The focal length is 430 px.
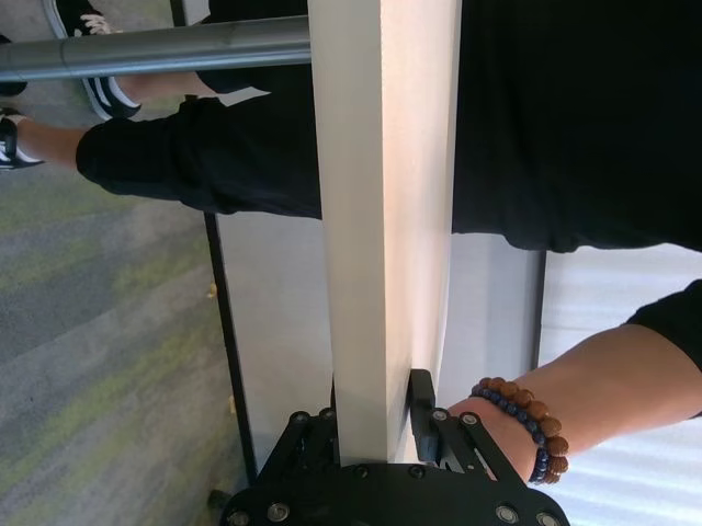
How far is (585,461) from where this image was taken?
125.4 centimetres

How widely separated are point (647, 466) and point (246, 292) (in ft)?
4.230

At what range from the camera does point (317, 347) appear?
141.4 cm

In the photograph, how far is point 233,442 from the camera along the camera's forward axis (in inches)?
61.10

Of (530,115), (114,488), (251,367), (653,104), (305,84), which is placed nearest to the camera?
(653,104)

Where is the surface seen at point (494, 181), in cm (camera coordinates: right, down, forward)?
(14.7, -8.7, 44.5)

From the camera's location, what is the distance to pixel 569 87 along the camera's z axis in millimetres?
378

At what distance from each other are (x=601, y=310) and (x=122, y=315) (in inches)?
47.62

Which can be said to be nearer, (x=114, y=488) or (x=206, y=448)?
(x=114, y=488)

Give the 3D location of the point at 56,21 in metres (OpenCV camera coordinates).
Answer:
(-0.580, -0.481, 0.844)

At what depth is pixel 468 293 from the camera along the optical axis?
4.029ft

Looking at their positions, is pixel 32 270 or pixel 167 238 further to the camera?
pixel 167 238

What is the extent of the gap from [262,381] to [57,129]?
1050 millimetres

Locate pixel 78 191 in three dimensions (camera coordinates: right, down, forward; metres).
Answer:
(-0.586, -0.160, 0.922)

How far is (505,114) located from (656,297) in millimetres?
920

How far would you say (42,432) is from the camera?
0.854m

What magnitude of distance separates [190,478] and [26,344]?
0.719 metres

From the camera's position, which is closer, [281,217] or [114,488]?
[114,488]

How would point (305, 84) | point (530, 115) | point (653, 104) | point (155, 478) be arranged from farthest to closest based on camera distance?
point (155, 478), point (305, 84), point (530, 115), point (653, 104)

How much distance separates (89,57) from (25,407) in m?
0.791

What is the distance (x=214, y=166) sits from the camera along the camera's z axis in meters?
0.570

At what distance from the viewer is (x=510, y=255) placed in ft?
3.821

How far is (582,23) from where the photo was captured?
0.364 meters
